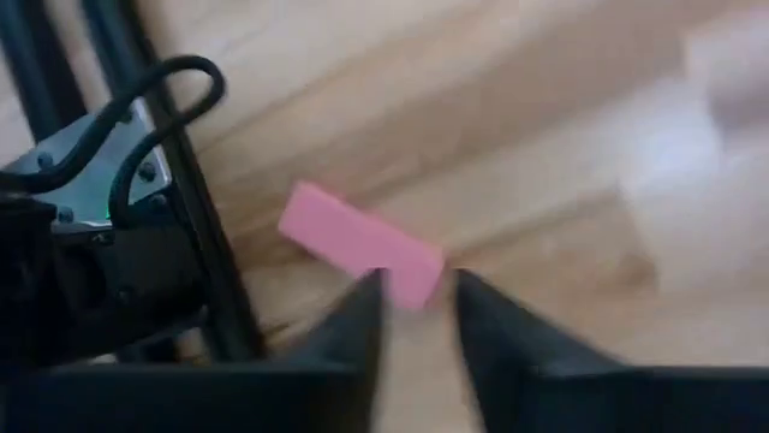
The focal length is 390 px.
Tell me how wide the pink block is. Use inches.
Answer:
about 1.1 in
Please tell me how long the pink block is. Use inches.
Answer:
about 3.0 in
